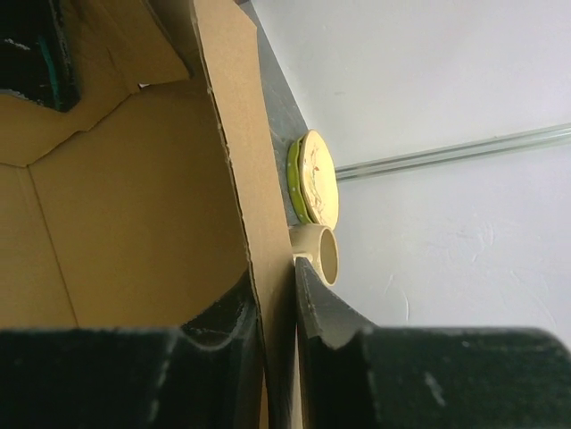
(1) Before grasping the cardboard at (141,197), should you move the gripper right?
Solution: no
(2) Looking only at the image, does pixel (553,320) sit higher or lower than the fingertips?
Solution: lower
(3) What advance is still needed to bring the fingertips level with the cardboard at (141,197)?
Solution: 4.3 centimetres
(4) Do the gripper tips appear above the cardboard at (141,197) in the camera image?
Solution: no
